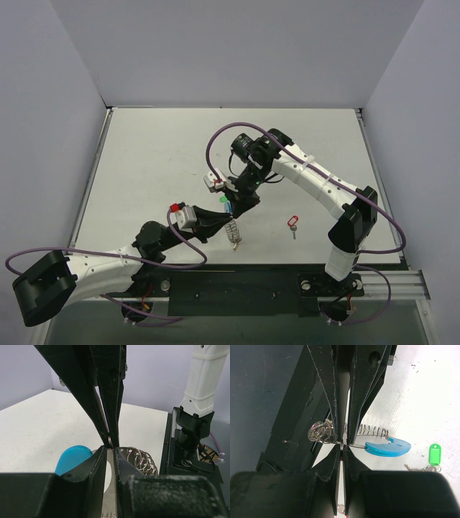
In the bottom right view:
**Question:** Tell me the distance between the camera and the green key @ (433, 454). Reply in plain English.
**Answer:** The green key @ (433, 454) sits about 30.8 centimetres away.

**Question:** Check the length of the green key @ (433, 454). Reply in plain English.
**Answer:** Best guess, 4.8 centimetres.

